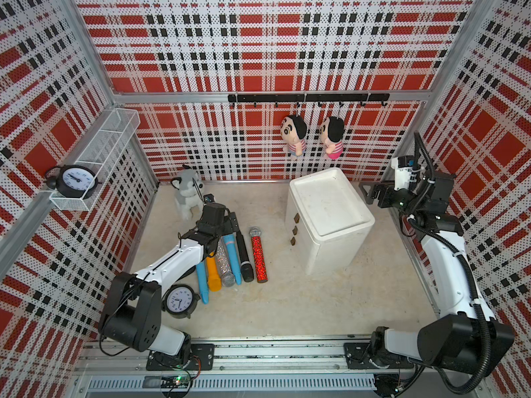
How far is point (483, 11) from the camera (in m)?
0.71
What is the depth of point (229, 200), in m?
1.16
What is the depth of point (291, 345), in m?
0.78
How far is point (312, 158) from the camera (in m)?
1.20
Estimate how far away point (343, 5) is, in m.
0.72
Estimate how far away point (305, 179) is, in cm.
89.2
